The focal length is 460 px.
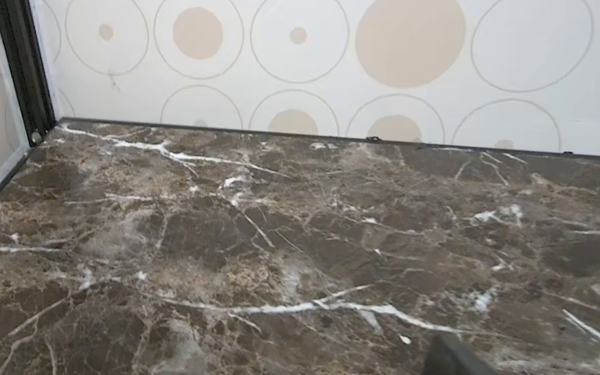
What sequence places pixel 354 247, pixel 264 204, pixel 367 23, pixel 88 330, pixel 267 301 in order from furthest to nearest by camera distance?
pixel 367 23, pixel 264 204, pixel 354 247, pixel 267 301, pixel 88 330

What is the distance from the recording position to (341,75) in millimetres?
525

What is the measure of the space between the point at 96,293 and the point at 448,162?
1.154 feet

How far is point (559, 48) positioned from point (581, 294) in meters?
0.237

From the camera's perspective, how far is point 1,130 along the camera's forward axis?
19.21 inches

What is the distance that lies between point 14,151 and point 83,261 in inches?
10.17

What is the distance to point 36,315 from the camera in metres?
0.321

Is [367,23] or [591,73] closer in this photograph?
[367,23]

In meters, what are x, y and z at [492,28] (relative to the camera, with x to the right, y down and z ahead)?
(0.186, -0.152, 0.499)

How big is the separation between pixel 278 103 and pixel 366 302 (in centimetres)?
25.2

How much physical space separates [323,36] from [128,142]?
0.242m

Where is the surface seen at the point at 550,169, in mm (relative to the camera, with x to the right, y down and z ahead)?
(229, -23, 510)

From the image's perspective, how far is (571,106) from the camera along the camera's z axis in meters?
0.547

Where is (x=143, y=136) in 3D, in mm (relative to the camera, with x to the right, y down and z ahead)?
(-179, -53, 503)

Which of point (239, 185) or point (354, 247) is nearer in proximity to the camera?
point (354, 247)

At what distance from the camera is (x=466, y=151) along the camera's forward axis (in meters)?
0.521

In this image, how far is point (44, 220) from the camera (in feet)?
1.282

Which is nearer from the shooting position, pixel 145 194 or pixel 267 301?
pixel 267 301

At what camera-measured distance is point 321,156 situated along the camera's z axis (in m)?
0.497

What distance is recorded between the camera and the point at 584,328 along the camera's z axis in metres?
0.375

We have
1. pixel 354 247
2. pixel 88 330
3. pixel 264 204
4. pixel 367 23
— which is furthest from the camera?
pixel 367 23

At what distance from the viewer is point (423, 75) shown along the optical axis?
0.527m

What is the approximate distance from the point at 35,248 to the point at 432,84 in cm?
42.7
